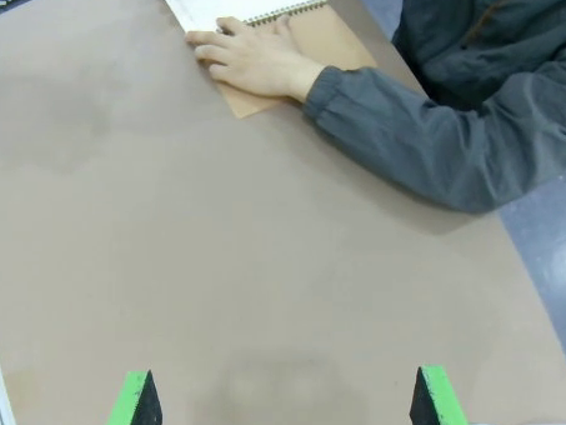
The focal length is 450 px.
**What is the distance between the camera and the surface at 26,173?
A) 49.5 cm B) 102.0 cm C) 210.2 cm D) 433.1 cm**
A

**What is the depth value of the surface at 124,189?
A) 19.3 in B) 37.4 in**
A

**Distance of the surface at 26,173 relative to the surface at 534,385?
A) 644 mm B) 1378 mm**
A

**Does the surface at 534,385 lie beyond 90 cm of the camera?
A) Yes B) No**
B

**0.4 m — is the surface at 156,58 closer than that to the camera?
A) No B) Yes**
A

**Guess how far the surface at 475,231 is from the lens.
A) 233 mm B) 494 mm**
B

